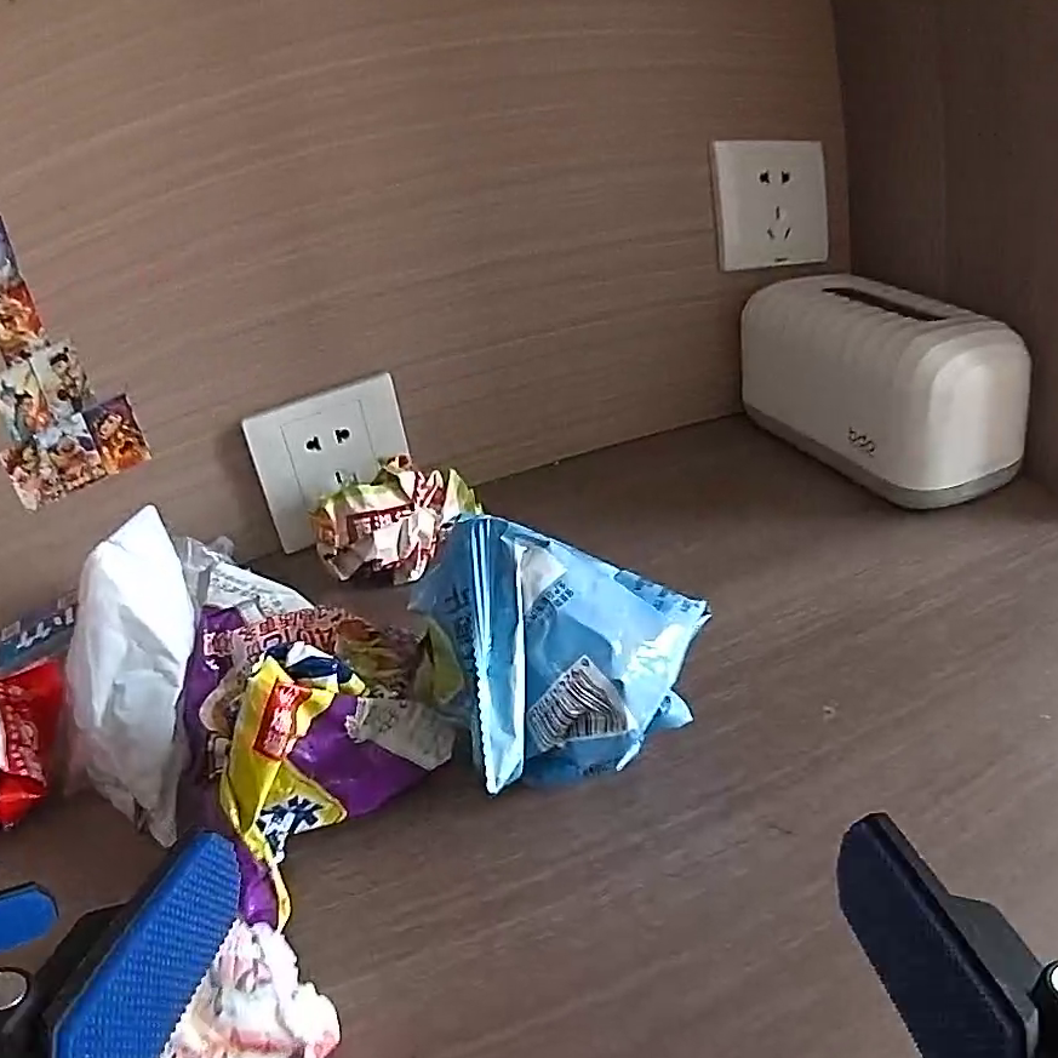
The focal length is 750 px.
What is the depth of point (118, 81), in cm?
24.5
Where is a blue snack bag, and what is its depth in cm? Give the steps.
Pixel: (562, 653)
Endpoints: (493, 792), (594, 557)
Size in pixels = sqrt((594 - 493)^2 + (792 - 557)^2) = 256 px
Actual size: about 7.4 cm
Depth = focal length * actual size / size in pixels = 750 * 7.4 / 256 = 21.7 cm
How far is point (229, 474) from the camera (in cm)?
38.3
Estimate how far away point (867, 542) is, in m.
0.34
